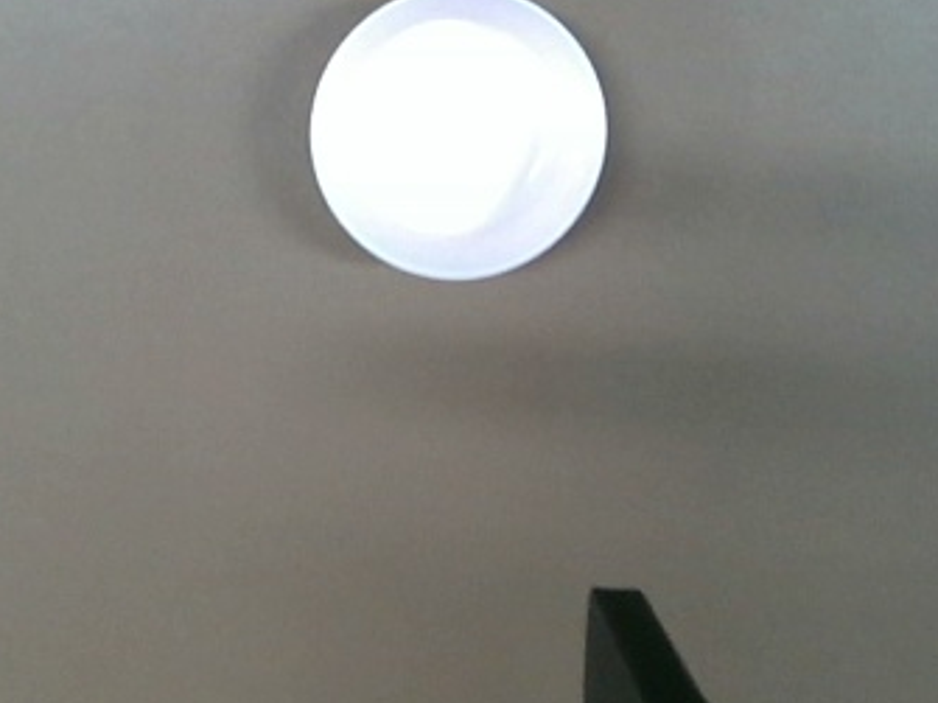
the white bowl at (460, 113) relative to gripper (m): right 0.065, up 0.090, forward 0.327
